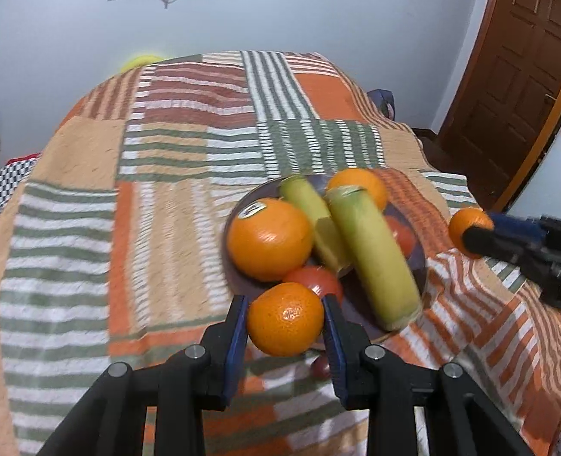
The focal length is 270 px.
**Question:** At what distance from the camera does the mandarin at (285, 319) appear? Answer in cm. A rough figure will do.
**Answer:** 10 centimetres

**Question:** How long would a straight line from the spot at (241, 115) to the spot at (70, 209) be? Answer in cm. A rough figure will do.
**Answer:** 29 centimetres

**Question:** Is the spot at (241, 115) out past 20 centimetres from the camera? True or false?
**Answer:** true

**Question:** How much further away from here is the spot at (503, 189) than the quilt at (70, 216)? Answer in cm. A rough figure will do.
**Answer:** 117 centimetres

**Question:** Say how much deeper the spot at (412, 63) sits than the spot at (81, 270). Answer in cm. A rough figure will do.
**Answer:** 115 centimetres

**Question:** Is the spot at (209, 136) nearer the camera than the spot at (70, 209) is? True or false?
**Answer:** false

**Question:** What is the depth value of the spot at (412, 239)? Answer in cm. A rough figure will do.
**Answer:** 21 centimetres

